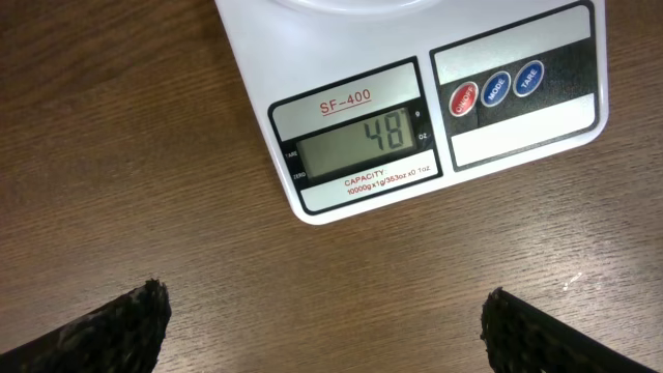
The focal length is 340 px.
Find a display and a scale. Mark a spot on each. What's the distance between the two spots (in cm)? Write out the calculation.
Display: pixel (378, 136), depth ≈ 15.3 cm
Scale: pixel (418, 93), depth ≈ 14.8 cm
Gap in the image plane ≈ 2.4 cm
Depth gap = 15.3 - 14.8 = 0.5 cm
Total distance = sqrt(gap in the image plane^2 + depth gap^2) = sqrt(2.4^2 + 0.5^2) = 2.5 cm
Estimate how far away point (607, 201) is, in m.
0.176
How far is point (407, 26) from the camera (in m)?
0.139
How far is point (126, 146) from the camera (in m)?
0.176
